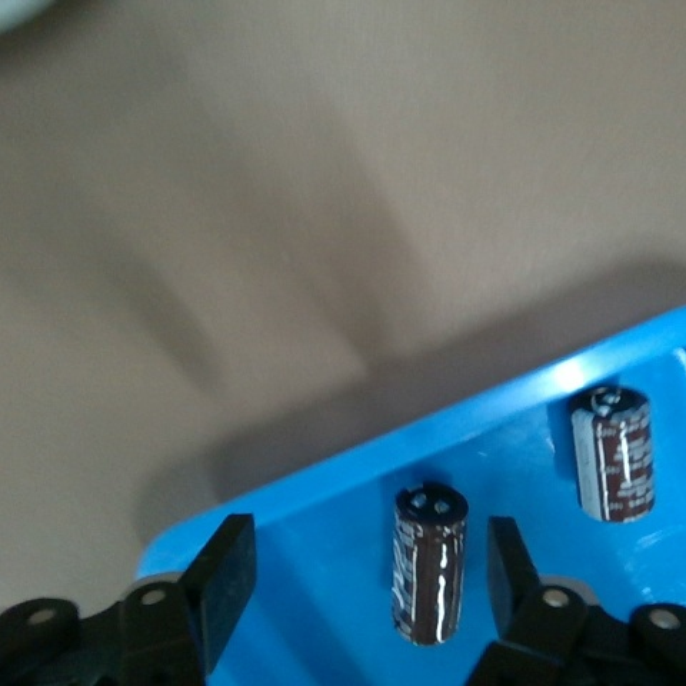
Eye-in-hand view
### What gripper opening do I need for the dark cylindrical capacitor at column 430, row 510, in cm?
2.8cm

